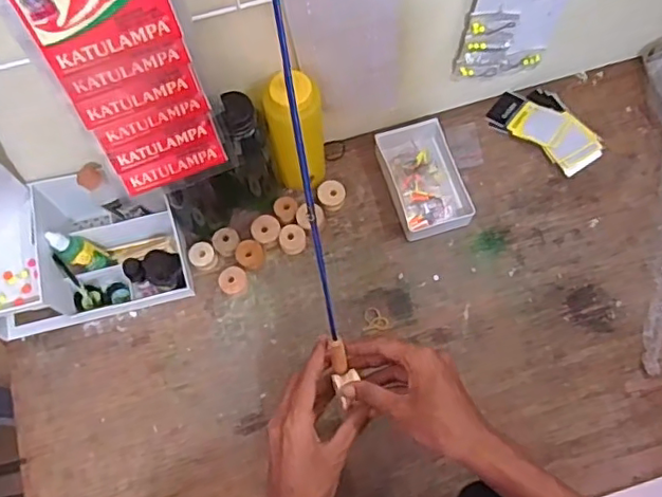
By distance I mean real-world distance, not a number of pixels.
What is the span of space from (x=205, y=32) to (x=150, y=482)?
47.0 centimetres

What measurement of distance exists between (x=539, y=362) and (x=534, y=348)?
0.016 m

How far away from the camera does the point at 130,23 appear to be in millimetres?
446

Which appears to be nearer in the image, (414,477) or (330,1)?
(330,1)

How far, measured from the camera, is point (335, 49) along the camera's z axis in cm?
59.5

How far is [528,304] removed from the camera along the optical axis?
2.342 ft

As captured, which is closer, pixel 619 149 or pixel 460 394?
pixel 460 394

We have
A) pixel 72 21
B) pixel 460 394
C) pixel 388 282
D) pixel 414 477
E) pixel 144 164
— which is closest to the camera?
pixel 72 21

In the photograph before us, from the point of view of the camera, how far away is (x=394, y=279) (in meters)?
0.731

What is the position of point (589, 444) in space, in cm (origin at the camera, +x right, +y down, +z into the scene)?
(28.2, 21.4, 66.3)

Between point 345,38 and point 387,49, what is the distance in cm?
4.5

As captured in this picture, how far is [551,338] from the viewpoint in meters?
0.701

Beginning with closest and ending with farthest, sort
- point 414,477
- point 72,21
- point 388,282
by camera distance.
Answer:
point 72,21 < point 414,477 < point 388,282

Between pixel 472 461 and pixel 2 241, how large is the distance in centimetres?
55.3

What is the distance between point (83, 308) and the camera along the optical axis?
0.715m

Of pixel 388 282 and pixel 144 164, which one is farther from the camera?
pixel 388 282

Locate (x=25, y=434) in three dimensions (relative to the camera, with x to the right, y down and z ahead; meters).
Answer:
(-0.337, 0.205, 0.672)

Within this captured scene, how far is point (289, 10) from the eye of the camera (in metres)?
0.539

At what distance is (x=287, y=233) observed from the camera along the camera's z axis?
0.735m

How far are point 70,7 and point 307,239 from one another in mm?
379

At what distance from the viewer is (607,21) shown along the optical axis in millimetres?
723

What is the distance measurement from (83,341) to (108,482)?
0.161m

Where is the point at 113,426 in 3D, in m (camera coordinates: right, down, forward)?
(-0.241, 0.198, 0.676)
